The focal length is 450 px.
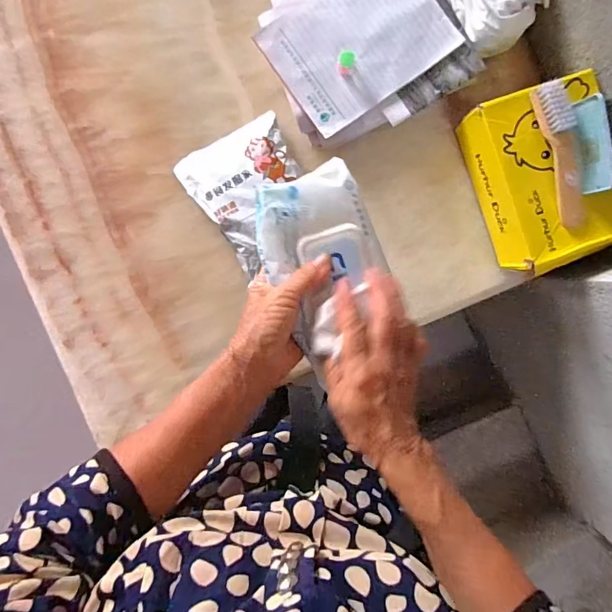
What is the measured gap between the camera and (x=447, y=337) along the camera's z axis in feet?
4.028

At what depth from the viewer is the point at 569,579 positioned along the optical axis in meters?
1.047

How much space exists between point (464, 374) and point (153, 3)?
1.059 m

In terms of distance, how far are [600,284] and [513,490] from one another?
70.6 centimetres

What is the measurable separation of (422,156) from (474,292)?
0.791 feet

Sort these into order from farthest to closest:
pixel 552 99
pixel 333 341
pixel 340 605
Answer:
pixel 552 99, pixel 333 341, pixel 340 605

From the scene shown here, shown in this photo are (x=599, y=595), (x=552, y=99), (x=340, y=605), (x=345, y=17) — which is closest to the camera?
(x=340, y=605)

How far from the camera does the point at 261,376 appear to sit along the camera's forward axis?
36.6 cm

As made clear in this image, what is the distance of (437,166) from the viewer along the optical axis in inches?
28.03

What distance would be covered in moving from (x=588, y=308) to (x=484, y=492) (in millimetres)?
663

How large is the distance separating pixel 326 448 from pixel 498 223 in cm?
45.7

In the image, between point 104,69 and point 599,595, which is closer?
point 104,69

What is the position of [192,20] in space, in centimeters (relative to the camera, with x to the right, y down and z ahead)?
(-17.5, -44.0, 67.0)

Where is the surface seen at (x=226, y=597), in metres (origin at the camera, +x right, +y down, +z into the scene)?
(-0.041, 0.152, 0.249)

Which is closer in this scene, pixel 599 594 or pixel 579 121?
pixel 579 121

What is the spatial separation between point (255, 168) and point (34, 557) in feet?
1.680

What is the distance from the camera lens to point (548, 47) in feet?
2.160

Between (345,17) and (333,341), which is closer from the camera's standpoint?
(333,341)

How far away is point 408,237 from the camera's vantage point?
2.365 ft

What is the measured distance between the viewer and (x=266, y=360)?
14.29 inches

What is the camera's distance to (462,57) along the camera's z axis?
24.97 inches

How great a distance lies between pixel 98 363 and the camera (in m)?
0.702

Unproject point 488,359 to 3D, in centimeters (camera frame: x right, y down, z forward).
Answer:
(47.4, 13.6, 113.8)
